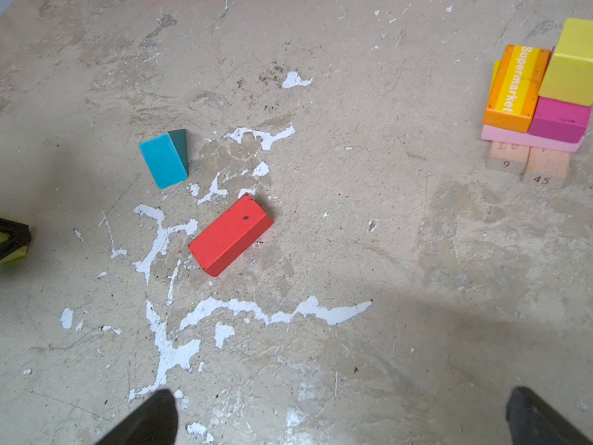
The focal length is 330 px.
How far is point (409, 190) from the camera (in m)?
0.251
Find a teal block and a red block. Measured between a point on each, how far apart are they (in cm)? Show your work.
Teal block: pixel (164, 149), depth ≈ 29.5 cm
Red block: pixel (233, 231), depth ≈ 25.1 cm
Gap across the image ≈ 10.0 cm
Depth gap = 29.5 − 25.1 = 4.4 cm
Total distance = √(gap across the image² + depth gap²) = √(10.0² + 4.4²) = 10.9 cm
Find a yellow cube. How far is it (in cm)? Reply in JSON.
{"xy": [585, 55], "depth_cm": 17.9}
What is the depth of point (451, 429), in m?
0.186
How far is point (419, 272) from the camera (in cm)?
22.5
